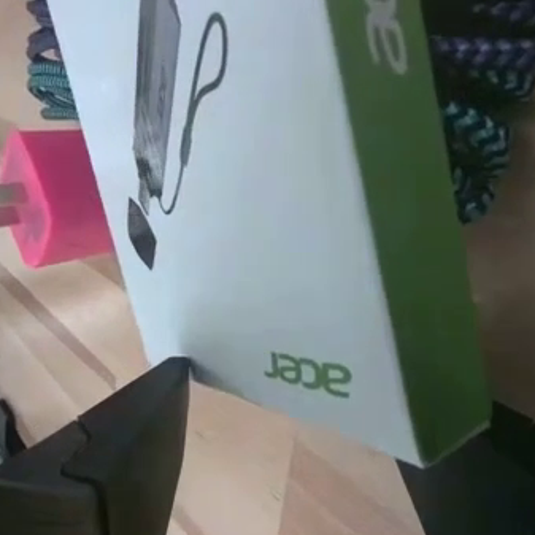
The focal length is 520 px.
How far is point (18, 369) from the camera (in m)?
0.311
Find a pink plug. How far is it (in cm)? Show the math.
Location: (42, 202)
Endpoints: (12, 136), (43, 266)
Apparent size = sqrt((43 - 12)**2 + (266 - 136)**2) = 134 px
Real size ~ 3.7 cm
Depth = focal length * real size / apparent size = 520 * 3.7 / 134 = 14.4 cm
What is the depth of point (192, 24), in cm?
7.4
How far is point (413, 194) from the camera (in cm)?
6.2
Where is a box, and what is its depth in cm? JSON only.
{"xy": [257, 102], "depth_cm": 6.8}
